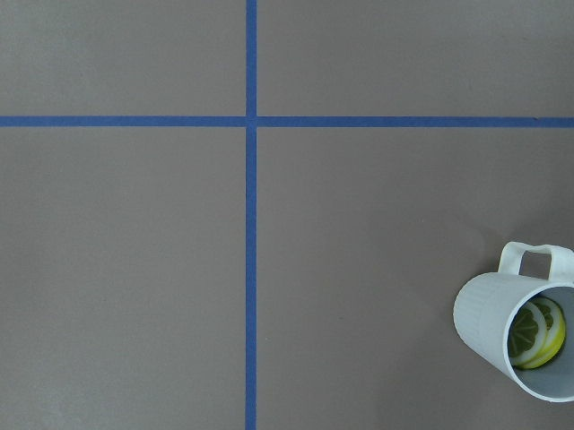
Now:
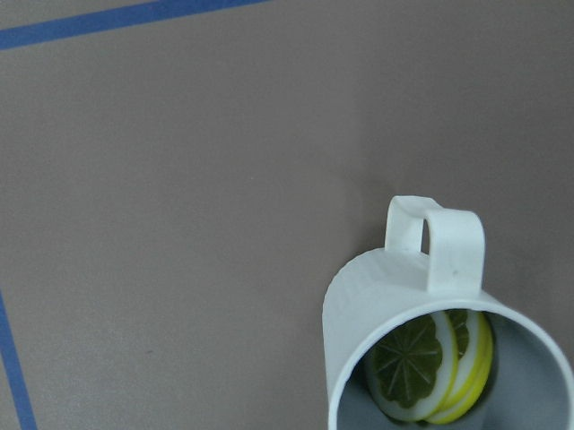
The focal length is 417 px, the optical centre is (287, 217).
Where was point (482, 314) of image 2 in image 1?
[559, 309]
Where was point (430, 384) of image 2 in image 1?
[530, 343]
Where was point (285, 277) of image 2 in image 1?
[433, 282]
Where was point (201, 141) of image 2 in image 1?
[397, 195]
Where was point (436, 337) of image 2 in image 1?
[533, 319]
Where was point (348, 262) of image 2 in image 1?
[472, 278]
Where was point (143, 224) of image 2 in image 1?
[354, 237]
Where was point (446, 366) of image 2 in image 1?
[541, 333]
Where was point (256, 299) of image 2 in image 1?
[413, 293]
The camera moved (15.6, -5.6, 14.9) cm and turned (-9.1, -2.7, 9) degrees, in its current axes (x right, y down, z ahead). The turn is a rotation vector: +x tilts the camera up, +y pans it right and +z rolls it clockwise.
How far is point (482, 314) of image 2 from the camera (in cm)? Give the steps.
Match in image 1: (559, 309)
Lens distortion: small
Corrected for the turn = (559, 309) rotated by (9.1, 2.7, -9) degrees = (590, 198)
Disparity in y = 198 - 314 = -116 px
Pixels from centre = 198 - 217 = -19 px
Depth = (focal length × move down - pixels from centre × move ahead) / disparity = (417 × (-5.6) - (-19) × 14.9) / (-116) = (-2335.2 - (-283.1)) / (-116) = -2052.1 / (-116) = 17.7 cm
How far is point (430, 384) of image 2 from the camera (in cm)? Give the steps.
Match in image 1: (530, 343)
Lens distortion: small
Corrected for the turn = (530, 343) rotated by (9.1, 2.7, -9) degrees = (562, 236)
Disparity in y = 236 - 384 = -148 px
Pixels from centre = 236 - 217 = 19 px
Depth = (focal length × move down - pixels from centre × move ahead) / disparity = (417 × (-5.6) - 19 × 14.9) / (-148) = (-2335.2 - 283.1) / (-148) = -2618.3 / (-148) = 17.7 cm
